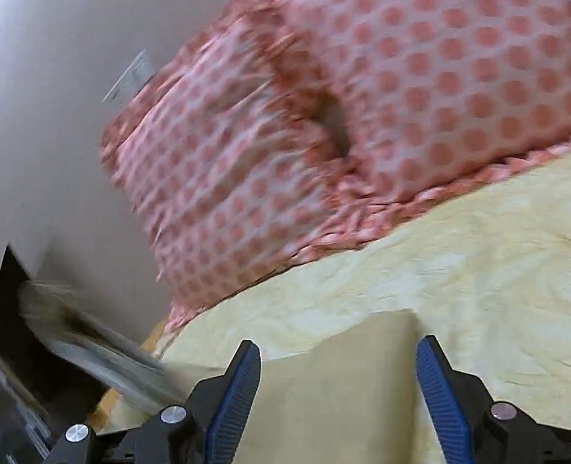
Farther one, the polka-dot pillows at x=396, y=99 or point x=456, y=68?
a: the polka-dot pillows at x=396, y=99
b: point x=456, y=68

a: the polka-dot pillows at x=396, y=99

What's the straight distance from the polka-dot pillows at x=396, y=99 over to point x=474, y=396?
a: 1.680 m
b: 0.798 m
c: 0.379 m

c: 0.379 m

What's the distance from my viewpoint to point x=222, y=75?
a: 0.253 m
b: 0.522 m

b: 0.522 m

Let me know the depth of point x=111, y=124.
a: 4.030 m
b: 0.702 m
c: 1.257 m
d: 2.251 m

b: 0.702 m

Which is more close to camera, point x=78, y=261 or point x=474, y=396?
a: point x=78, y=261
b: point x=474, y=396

b: point x=474, y=396

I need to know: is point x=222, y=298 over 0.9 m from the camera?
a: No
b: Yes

a: No

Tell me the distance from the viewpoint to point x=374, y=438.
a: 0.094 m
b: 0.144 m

b: 0.144 m

